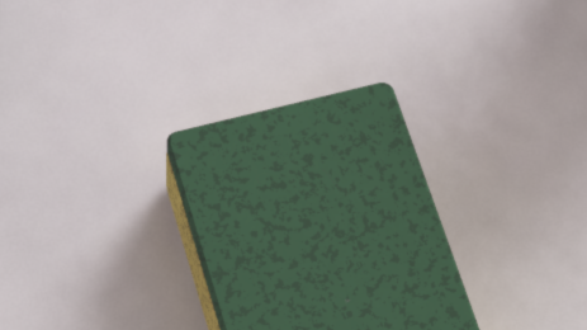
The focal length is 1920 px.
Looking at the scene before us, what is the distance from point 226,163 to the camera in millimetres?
513

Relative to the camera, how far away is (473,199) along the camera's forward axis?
54.8cm

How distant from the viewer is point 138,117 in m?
0.553

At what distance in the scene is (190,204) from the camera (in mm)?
508

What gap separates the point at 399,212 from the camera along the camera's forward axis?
1.674ft

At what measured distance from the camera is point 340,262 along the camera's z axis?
0.503m
